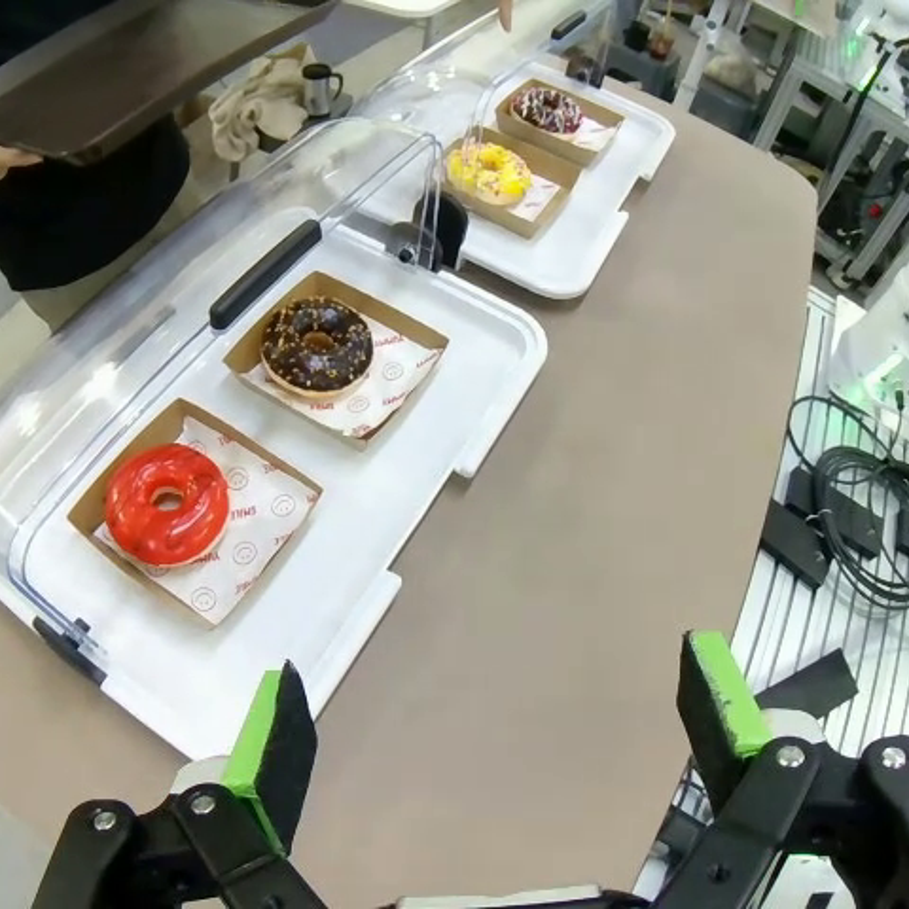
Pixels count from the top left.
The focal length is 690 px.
If the goal is to get the chocolate donut near (x=315, y=351) farther from the photo's vertical midline, should I tap its right or left side?
Answer:
Right.
Project the centers of the yellow donut near (x=489, y=171) and the chocolate donut near (x=315, y=351) onto the image's horizontal axis. Which end of the resulting interval, right or left, comes from the yellow donut near (x=489, y=171)?
Answer:
Right.
Which way, right or left, would the red-glazed donut near (x=156, y=534) travel in the picture if someone kicked it straight away from the yellow donut near (x=489, y=171)?
Answer:
Left.
Subtracting the camera distance of the red-glazed donut near (x=156, y=534) from that of the yellow donut near (x=489, y=171), is the result negative or positive?
Answer:
Positive.
